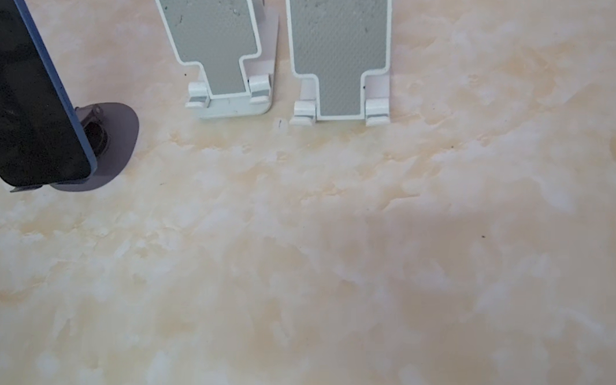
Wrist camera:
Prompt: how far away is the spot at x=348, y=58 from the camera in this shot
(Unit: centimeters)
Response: 25.6

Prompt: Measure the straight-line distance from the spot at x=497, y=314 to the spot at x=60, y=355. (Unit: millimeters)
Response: 267

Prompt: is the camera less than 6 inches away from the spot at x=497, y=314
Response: Nope

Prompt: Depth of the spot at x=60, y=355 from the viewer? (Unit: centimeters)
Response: 24.0

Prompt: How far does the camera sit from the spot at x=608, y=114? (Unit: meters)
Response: 0.263

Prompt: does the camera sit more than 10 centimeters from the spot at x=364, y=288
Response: Yep

